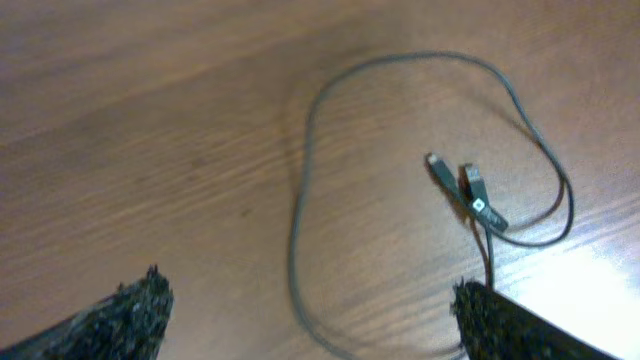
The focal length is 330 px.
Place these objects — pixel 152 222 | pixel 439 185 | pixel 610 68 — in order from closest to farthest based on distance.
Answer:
pixel 152 222 < pixel 439 185 < pixel 610 68

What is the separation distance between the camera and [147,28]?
0.27m

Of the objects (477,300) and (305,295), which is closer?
(477,300)

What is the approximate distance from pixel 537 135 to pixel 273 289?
27.5cm

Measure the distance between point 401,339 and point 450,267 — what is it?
76mm

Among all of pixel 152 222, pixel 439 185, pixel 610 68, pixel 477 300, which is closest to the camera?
pixel 477 300

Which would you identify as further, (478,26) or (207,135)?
(478,26)

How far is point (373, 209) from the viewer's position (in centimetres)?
28.1

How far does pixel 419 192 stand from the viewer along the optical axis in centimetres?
28.5

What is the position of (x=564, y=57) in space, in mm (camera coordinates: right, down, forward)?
(231, -116, 304)

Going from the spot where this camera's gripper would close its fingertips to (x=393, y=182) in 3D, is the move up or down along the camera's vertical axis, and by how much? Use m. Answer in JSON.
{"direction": "up", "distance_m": 0.032}

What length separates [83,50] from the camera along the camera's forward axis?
10.26 inches

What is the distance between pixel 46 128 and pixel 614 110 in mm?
503

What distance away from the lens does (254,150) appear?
0.27m

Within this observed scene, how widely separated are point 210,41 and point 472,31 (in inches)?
9.21

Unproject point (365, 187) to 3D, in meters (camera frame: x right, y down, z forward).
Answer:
(0.038, 0.006, 0.280)

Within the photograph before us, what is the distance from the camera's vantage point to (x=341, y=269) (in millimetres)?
276

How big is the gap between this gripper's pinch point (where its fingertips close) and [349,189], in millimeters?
187

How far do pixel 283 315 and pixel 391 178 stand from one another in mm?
148

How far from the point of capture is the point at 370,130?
283 mm

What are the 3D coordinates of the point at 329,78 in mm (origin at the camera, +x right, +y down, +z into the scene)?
(7, -88, 281)

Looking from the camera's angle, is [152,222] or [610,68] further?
[610,68]

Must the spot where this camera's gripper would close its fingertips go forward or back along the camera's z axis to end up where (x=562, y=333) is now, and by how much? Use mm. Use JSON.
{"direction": "back", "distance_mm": 30}

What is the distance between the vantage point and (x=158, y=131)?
0.868 ft

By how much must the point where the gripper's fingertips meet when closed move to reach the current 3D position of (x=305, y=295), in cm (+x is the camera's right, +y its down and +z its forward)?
(-1.2, 6.3, 17.7)

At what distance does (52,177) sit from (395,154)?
0.921 feet

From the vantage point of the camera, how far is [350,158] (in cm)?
28.0
